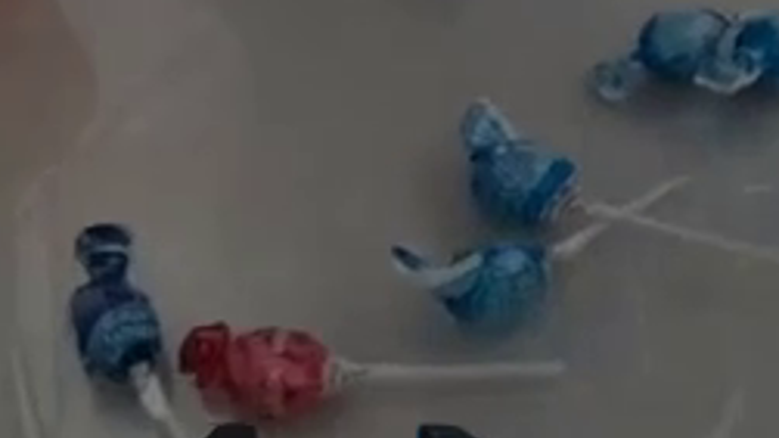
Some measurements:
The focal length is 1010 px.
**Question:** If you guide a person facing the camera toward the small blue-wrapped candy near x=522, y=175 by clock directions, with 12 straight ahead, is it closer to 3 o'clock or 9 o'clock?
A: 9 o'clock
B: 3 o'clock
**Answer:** A

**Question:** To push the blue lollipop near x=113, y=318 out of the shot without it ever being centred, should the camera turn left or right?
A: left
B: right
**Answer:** B

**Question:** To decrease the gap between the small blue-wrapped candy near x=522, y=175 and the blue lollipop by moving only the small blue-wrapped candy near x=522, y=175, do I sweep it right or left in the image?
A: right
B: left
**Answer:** B

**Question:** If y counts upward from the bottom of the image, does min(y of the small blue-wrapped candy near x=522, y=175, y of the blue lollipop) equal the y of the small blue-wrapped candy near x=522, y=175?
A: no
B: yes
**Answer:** A

